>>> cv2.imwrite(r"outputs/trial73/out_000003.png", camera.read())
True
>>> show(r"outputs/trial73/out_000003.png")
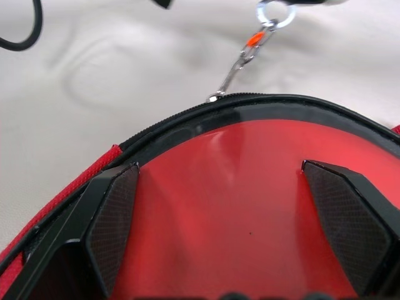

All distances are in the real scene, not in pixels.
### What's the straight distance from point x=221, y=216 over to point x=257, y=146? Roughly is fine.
I get 4 centimetres.

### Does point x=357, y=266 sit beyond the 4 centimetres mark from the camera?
yes

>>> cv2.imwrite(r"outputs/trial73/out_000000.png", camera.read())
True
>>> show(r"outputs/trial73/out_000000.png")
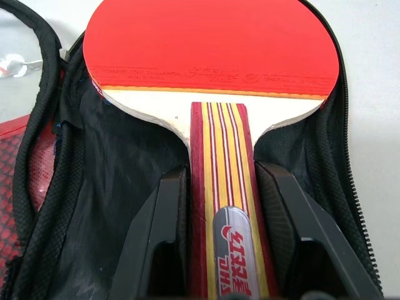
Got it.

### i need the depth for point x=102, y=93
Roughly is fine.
The depth is 12 centimetres.

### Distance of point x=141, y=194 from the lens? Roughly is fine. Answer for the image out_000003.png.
It's 10 centimetres away.

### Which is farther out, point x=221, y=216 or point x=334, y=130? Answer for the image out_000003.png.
Point x=334, y=130 is the farther one.

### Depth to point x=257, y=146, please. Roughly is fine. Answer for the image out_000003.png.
Close to 11 centimetres.

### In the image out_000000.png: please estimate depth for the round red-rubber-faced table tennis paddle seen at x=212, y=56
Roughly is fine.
The round red-rubber-faced table tennis paddle seen at x=212, y=56 sits about 12 centimetres away.

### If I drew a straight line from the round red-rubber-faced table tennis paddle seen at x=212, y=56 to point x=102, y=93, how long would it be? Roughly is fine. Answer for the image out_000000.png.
It's about 6 centimetres.

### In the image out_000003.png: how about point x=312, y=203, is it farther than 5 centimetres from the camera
yes

